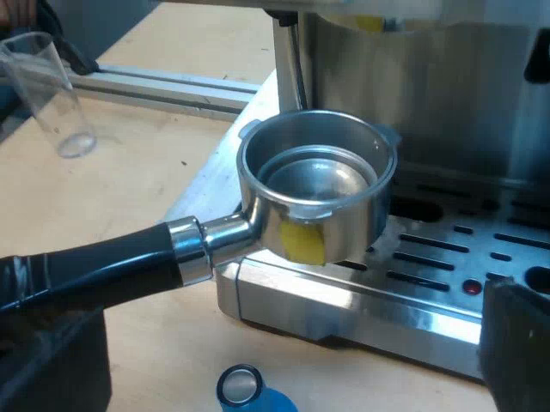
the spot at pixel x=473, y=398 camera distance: 0.317 meters
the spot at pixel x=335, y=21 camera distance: 0.231 meters
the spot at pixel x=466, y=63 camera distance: 0.314 meters
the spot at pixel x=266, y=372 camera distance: 0.347 meters
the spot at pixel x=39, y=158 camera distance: 0.547 meters
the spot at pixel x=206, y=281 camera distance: 0.406 meters
